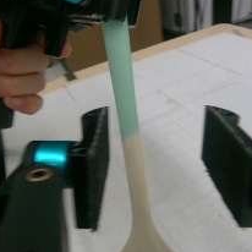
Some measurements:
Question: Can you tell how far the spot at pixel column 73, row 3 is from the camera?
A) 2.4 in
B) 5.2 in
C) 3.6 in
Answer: B

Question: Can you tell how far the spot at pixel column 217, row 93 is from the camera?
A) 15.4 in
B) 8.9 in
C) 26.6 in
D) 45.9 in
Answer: A

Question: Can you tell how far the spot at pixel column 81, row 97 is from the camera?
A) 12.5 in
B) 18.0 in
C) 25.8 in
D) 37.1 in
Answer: B

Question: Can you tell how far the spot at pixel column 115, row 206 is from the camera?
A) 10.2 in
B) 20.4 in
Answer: A

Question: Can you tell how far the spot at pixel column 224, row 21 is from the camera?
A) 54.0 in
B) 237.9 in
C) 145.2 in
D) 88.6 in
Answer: A

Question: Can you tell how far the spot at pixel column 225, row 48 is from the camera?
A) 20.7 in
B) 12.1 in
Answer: A

